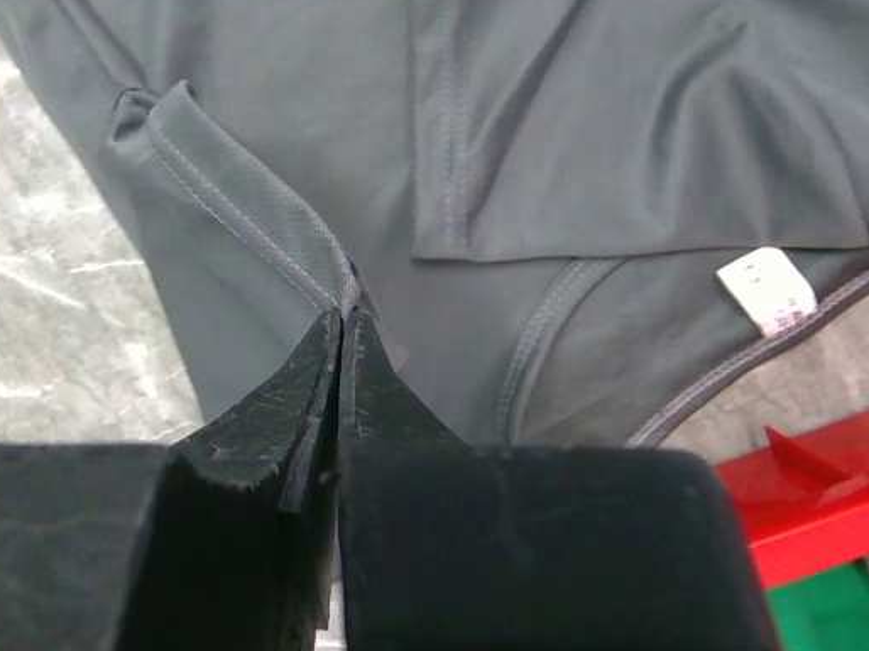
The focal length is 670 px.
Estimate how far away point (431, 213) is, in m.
0.237
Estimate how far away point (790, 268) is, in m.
0.236
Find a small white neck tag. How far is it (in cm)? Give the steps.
Location: (763, 279)
Edges: (743, 256), (796, 322)
Apparent size = √((796 − 743)² + (322 − 256)²) = 85 px
True size ≈ 2.9 cm
Depth = focal length × true size / apparent size = 670 × 2.9 / 85 = 22.9 cm
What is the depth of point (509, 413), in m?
0.250
